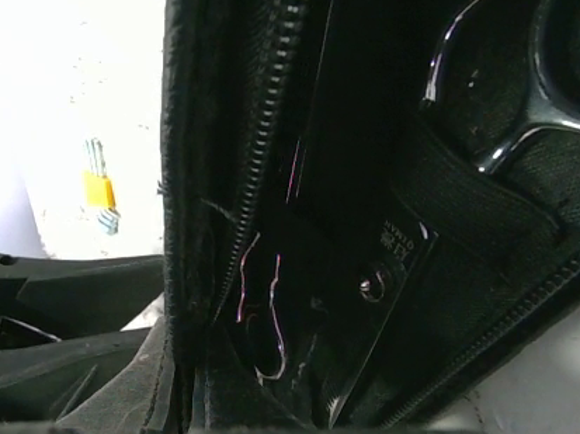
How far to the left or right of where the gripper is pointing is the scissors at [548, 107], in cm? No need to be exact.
Right by 6 cm
